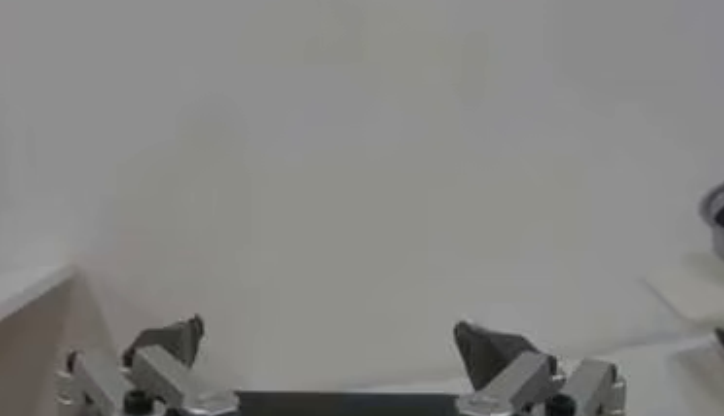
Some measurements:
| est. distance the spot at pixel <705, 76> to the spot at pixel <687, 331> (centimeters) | 27 |
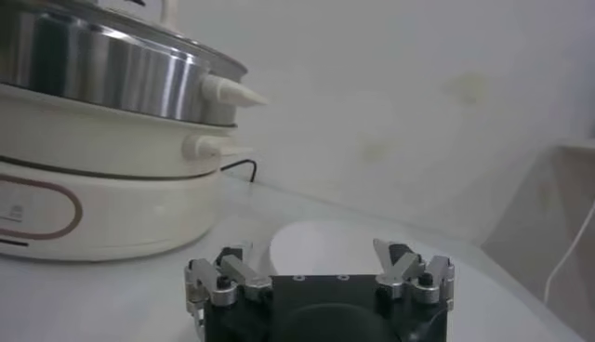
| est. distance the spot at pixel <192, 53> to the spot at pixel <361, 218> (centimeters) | 48 |
